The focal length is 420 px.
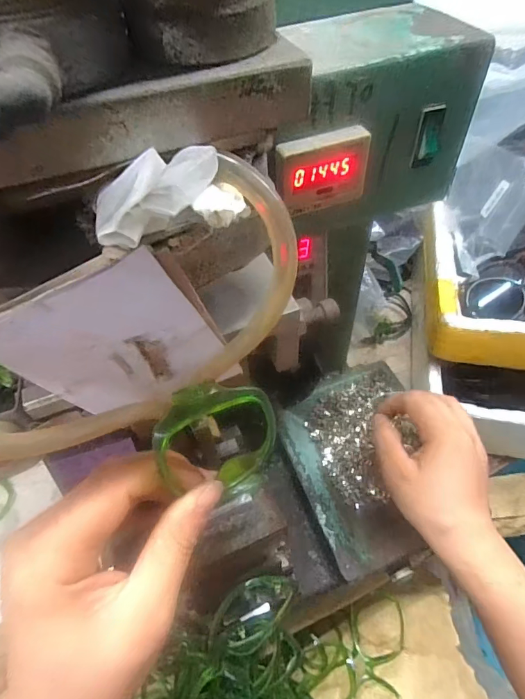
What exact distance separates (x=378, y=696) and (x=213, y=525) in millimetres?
308

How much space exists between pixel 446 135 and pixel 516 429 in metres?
0.356

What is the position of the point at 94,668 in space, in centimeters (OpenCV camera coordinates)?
(-6.3, 11.9, 15.6)

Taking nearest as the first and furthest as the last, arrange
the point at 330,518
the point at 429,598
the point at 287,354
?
the point at 287,354 < the point at 330,518 < the point at 429,598

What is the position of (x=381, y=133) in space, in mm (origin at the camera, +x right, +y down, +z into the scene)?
(61, -112, 216)

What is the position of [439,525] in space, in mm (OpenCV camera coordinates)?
(127, 126, 300)

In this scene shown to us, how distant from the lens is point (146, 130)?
0.350 ft

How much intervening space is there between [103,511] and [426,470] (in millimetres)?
238

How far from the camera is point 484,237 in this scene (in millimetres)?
456

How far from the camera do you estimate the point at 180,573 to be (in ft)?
0.581

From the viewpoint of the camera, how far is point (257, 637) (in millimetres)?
288

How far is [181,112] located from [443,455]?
0.292 m

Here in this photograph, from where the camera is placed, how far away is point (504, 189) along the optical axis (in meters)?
0.426

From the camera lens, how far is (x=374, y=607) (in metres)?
0.482

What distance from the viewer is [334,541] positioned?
0.364 meters

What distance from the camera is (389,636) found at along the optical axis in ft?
1.487

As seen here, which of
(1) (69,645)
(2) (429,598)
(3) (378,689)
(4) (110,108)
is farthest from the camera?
(2) (429,598)

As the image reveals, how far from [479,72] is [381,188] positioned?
0.068m

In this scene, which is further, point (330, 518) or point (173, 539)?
point (330, 518)

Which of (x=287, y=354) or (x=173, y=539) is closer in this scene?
(x=173, y=539)

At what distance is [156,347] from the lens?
0.153m

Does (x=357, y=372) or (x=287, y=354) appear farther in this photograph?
(x=357, y=372)

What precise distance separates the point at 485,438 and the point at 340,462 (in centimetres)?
17.9
